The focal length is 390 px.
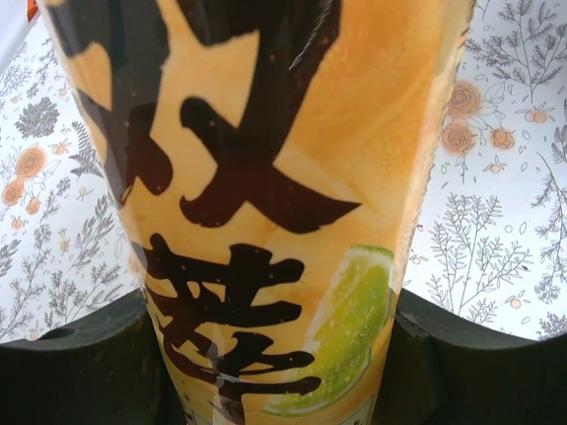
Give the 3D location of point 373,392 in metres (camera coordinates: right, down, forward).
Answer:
(0.022, 0.044, 0.093)

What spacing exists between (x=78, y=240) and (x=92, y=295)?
65mm

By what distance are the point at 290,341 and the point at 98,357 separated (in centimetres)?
3.3

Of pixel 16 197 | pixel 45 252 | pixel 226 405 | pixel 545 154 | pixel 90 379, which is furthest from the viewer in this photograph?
pixel 16 197

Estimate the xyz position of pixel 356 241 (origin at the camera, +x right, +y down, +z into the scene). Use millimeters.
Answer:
(12, 5, 63)

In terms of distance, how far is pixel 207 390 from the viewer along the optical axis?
0.08 metres

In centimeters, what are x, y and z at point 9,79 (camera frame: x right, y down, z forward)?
(-36.8, -17.9, 50.2)

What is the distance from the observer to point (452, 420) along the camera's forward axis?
0.07 m

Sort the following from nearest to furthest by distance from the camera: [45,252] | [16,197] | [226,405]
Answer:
[226,405]
[45,252]
[16,197]

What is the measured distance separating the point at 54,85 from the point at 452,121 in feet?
1.56

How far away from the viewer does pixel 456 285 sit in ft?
1.09

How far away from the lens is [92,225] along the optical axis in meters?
0.42

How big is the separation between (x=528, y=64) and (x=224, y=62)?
0.42 meters

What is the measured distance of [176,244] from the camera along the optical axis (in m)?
0.06

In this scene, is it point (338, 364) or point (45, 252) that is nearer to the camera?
point (338, 364)

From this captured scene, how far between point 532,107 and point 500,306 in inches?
7.29

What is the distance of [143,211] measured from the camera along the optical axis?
6.2cm

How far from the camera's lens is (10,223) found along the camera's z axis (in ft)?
1.44

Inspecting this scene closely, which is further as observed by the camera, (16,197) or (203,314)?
(16,197)

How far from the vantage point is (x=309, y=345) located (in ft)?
0.24

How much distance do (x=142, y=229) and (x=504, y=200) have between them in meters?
0.35

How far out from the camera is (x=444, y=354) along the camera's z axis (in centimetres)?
6.7

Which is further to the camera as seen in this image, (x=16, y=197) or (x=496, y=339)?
(x=16, y=197)
